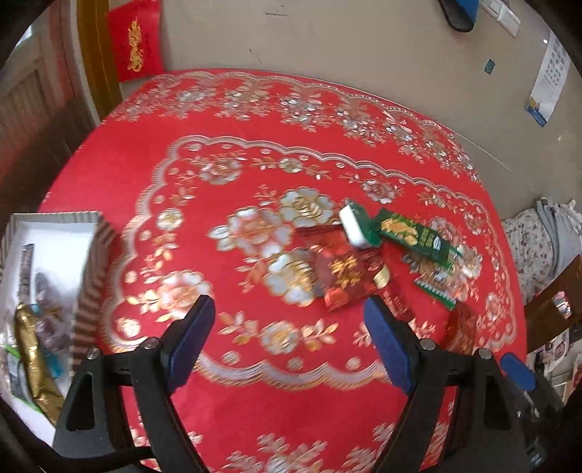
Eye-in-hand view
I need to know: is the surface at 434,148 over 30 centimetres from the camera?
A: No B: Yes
B
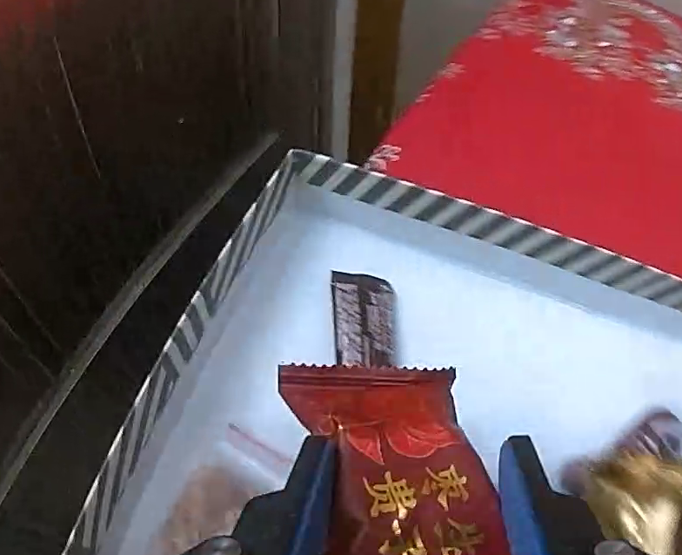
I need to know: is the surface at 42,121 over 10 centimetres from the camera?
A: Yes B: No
A
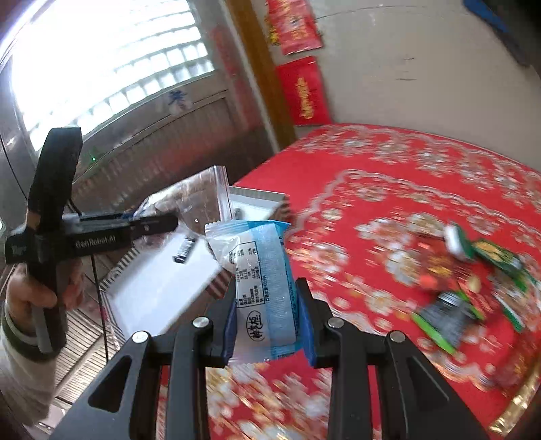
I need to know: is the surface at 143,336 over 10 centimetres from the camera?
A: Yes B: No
B
